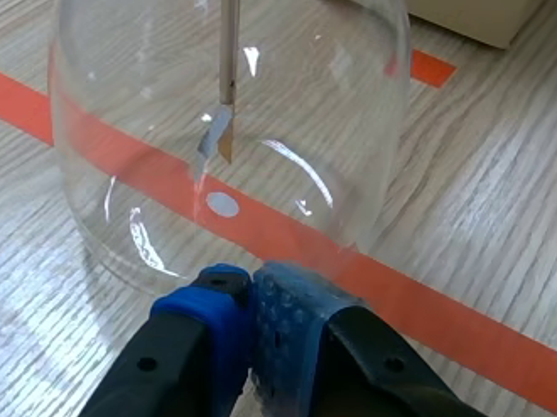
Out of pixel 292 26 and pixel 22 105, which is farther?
pixel 22 105

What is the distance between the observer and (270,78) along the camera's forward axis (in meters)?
0.150

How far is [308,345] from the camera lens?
119mm

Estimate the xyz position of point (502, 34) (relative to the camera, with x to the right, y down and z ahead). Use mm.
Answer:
(90, -70, 290)

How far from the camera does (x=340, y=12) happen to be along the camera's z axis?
0.497ft

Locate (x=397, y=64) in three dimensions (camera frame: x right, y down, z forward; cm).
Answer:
(2.9, -3.5, 17.1)

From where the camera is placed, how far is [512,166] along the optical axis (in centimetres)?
24.8

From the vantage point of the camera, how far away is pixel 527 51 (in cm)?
30.1

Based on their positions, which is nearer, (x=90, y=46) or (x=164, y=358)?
(x=164, y=358)

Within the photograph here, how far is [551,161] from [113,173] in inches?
6.55

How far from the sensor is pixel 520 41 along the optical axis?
306 millimetres

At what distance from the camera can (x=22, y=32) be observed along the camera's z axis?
275 mm

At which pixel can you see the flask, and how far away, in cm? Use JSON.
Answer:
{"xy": [228, 85], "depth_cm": 14.5}

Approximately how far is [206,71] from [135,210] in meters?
0.042

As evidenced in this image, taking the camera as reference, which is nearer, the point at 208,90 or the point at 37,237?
the point at 208,90

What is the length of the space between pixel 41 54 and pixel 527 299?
202mm

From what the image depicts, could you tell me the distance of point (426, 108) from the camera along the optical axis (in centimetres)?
26.7

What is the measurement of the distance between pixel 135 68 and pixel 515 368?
13.0 cm
